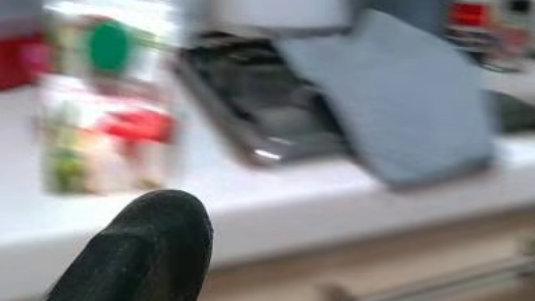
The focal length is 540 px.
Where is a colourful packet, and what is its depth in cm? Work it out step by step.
Position in the image: (104, 90)
Opposite edges: (39, 83), (166, 84)
Size in the image = sqrt((166 - 39)**2 + (84 - 83)**2) = 127 px
Real size ~ 6.9 cm
Distance from the camera = focal length * real size / size in the image = 540 * 6.9 / 127 = 29.3 cm
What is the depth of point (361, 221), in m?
0.37
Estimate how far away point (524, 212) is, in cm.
42.7
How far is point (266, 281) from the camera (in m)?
0.36
